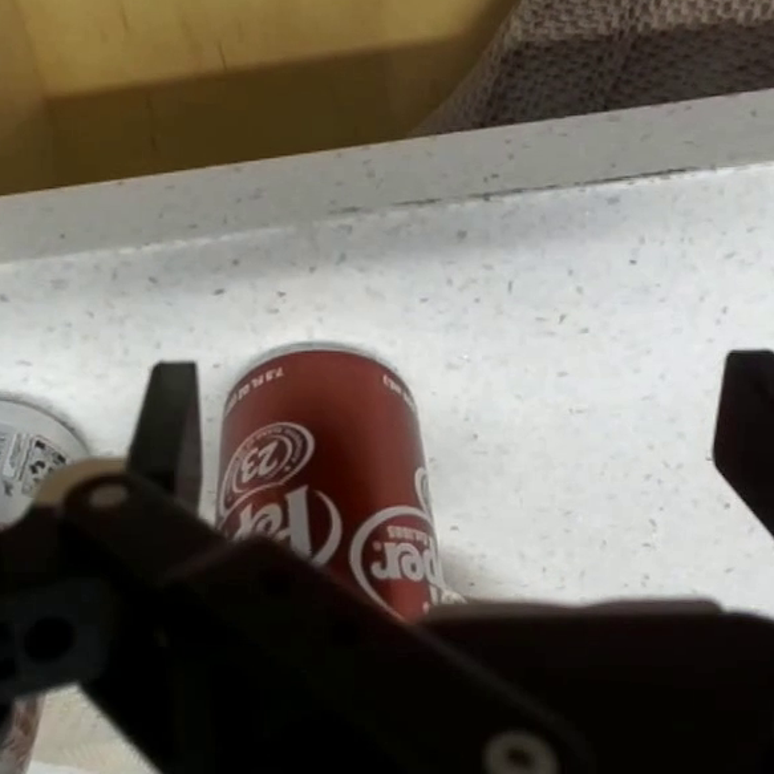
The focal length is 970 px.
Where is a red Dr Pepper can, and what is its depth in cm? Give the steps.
Location: (325, 477)
Edges: (216, 508), (425, 468)
Apparent size = sqrt((425 - 216)^2 + (508 - 468)^2) = 213 px
Real size ≈ 5.4 cm
Distance from the camera = focal length * real size / apparent size = 970 * 5.4 / 213 = 24.6 cm
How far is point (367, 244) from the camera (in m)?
0.246
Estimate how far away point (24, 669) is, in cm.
11.5
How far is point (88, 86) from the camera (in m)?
0.388
